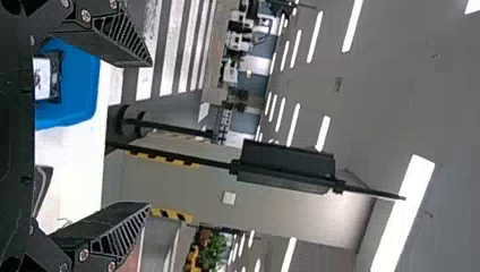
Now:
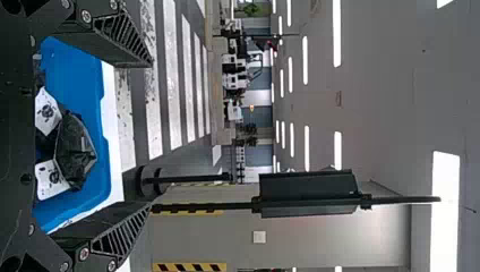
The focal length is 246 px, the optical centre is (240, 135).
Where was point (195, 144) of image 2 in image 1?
[184, 96]
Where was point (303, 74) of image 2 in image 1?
[309, 51]
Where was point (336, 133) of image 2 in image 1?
[326, 117]
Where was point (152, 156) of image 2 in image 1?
[138, 97]
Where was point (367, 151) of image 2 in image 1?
[350, 141]
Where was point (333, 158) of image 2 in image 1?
[316, 140]
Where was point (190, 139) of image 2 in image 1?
[181, 90]
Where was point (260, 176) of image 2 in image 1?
[245, 140]
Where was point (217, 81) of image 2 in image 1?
[221, 36]
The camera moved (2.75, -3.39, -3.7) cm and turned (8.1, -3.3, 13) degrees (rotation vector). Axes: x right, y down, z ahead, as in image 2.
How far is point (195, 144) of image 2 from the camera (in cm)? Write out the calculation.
In image 1: (184, 96)
Lens distortion: small
Corrected for the turn = (184, 96) rotated by (-8.1, 3.3, -13) degrees = (196, 143)
Parallax in x = 196 - 195 = 1 px, too small to triangulate
Depth: about 491.3 cm
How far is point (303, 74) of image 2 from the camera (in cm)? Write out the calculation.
In image 1: (309, 51)
Lens distortion: small
Corrected for the turn = (309, 51) rotated by (-8.1, 3.3, -13) degrees = (305, 73)
Parallax in x = 305 - 303 = 2 px, too small to triangulate
Depth: about 695.5 cm
